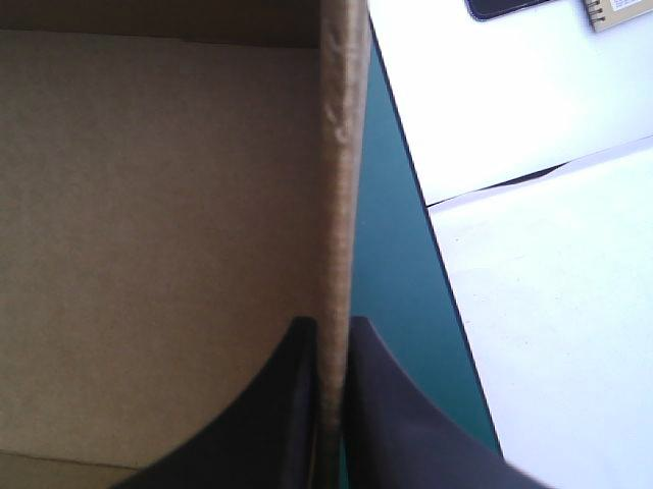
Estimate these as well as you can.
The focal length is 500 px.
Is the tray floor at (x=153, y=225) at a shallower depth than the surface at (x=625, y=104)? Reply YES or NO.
YES.
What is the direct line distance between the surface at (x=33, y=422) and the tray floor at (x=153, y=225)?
Roughly 9.6 centimeters.
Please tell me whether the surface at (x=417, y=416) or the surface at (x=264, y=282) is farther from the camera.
The surface at (x=264, y=282).
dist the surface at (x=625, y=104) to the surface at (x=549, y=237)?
Roughly 13.6 centimeters.
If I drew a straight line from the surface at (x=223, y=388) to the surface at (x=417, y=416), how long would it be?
Roughly 12.6 centimeters.
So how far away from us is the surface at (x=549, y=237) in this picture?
Roughly 40.3 centimeters.
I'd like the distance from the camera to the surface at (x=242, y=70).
Roughly 16.8 centimeters.
